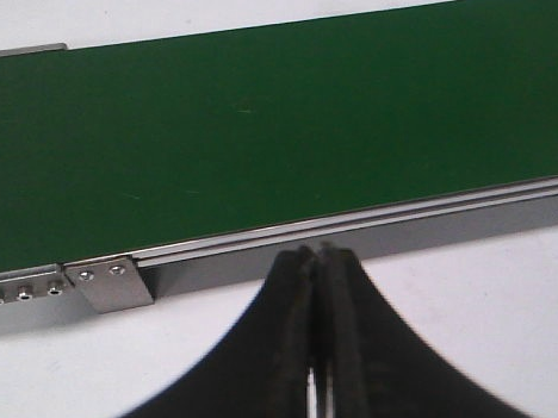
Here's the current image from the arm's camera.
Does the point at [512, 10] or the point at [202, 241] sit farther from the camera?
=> the point at [512, 10]
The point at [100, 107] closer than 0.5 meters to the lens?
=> yes
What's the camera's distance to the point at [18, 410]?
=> 0.348 meters
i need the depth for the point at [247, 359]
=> 0.080 meters
